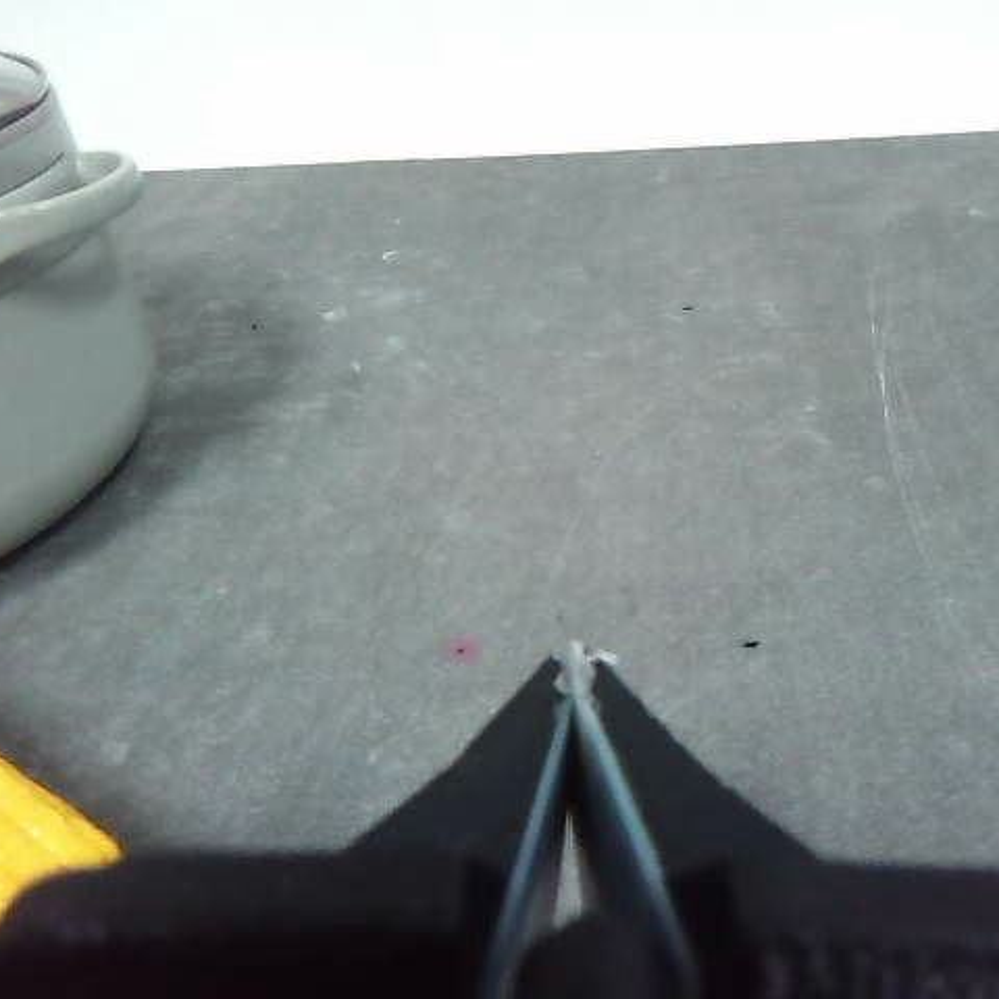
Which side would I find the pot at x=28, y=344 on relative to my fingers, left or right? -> left
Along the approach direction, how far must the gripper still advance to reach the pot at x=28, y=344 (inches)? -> 7.2
